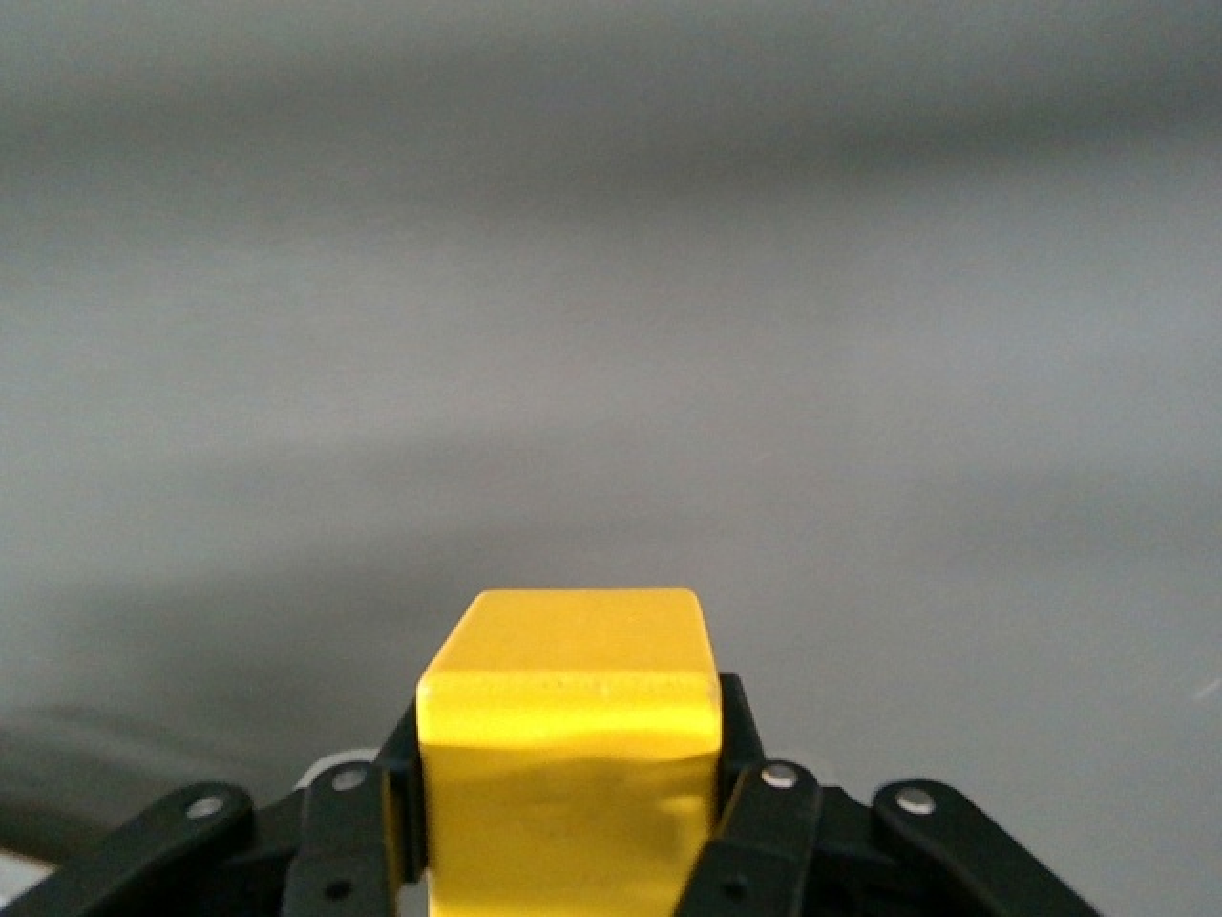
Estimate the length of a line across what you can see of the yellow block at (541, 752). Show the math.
Real size ~ 4.8 cm
Endpoints: (421, 752), (720, 752)
Size in the image = 720 - 421 = 299 px
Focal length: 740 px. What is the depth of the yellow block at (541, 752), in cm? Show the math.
Depth = focal length * real size / size in the image = 740 * 4.8 / 299 = 11.9 cm
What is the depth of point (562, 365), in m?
0.430
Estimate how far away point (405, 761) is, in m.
0.124
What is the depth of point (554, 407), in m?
0.436
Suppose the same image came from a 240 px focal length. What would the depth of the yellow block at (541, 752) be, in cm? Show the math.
Depth = focal length * real size / size in the image = 240 * 4.8 / 299 = 3.9 cm
